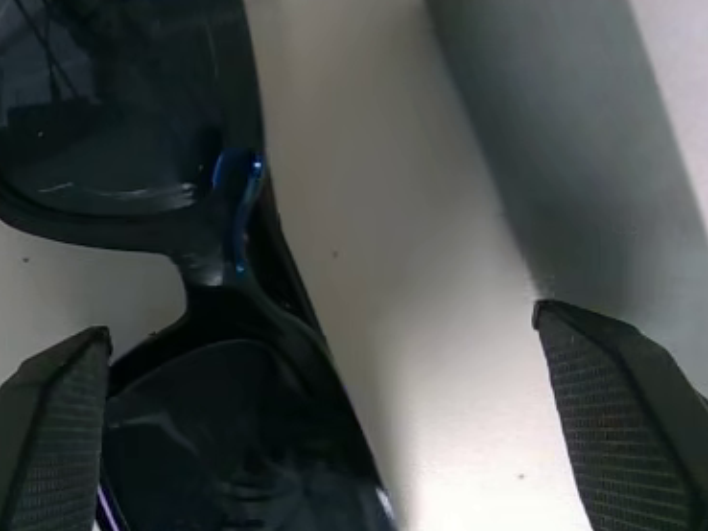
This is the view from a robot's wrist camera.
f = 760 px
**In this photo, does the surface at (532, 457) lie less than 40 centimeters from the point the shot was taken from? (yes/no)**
Yes.

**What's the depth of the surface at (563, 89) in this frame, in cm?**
Roughly 12 centimeters.

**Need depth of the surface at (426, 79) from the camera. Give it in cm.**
Roughly 15 centimeters.

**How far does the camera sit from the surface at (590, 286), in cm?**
Roughly 13 centimeters.

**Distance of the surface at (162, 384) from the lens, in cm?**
Roughly 12 centimeters.

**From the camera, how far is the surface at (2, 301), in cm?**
Roughly 13 centimeters.

